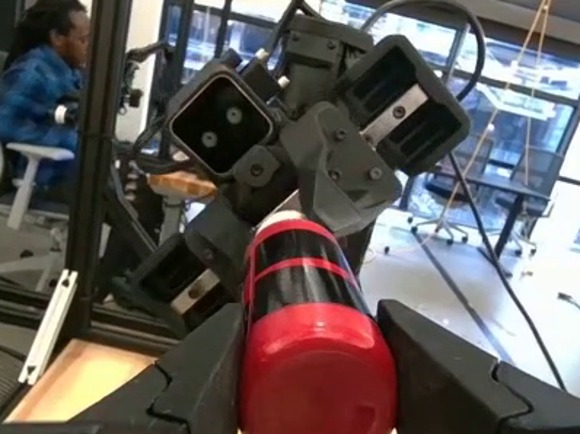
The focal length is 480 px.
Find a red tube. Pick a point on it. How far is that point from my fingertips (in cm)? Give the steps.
Where the fingertips would meet: pixel (322, 327), depth ≈ 10.9 cm
Red tube: pixel (318, 395), depth ≈ 8.9 cm
Forward = object depth - fingertip depth = 8.9 - 10.9 = -2.0 cm
Right of the fingertips ≈ -0.3 cm
Down from the fingertips ≈ 0.9 cm
Total distance = √(forward² + right² + down²) = √((-2.0)² + (-0.3)² + 0.9²) = 2.2 cm
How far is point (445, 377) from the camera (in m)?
0.072
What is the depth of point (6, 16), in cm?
321.6
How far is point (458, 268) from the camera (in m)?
4.235
